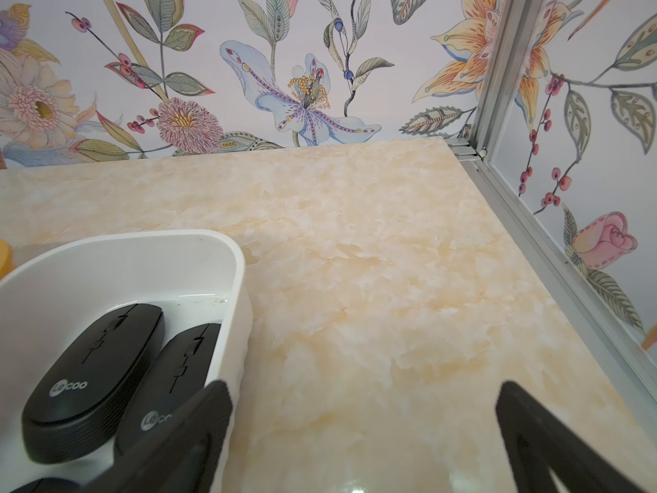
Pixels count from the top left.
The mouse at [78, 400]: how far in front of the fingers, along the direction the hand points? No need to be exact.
Only counting the approach direction, the mouse at [78, 400] is forward of the fingertip plane by 2 in.

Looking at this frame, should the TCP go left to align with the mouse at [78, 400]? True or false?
true

